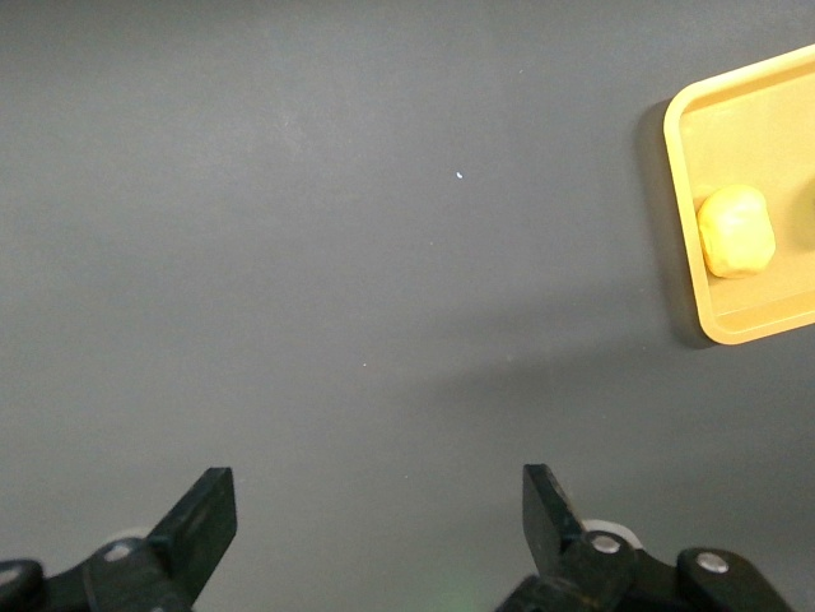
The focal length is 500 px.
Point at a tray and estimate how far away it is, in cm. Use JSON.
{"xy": [740, 126], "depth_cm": 48.7}
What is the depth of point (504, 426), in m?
0.559
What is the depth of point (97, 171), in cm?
50.7
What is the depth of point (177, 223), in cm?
51.7
